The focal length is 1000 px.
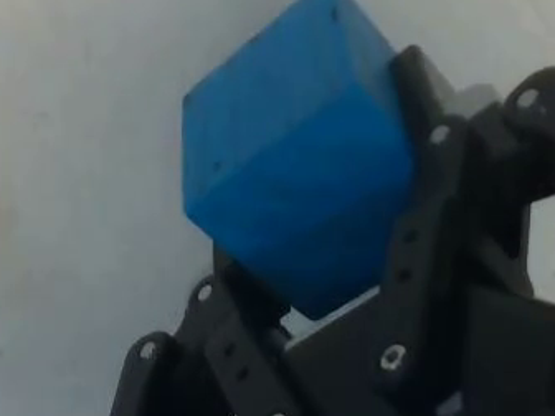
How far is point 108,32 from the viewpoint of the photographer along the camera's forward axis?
36.4 cm

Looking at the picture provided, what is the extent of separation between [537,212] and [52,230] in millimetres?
200

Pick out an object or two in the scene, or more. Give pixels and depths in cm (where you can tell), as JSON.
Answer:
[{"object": "white cloth", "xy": [17, 33], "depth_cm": 36.4}, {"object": "bright blue cube", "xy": [301, 144]}]

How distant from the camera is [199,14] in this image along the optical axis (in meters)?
0.360

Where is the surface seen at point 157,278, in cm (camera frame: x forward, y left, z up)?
(43.7, 5.2, -3.1)

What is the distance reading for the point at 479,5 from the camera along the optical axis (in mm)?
361

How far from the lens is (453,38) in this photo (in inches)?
14.51

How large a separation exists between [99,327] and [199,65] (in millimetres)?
145

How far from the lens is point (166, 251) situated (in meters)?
0.428

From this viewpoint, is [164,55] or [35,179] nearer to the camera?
[164,55]

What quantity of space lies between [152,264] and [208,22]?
0.386 feet

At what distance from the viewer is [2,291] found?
17.36 inches

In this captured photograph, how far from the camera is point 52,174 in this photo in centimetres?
40.1

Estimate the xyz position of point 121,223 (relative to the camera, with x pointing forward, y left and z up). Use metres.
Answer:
(0.418, 0.065, -0.006)

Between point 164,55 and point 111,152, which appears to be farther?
point 111,152

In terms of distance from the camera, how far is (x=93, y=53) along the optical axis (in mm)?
369
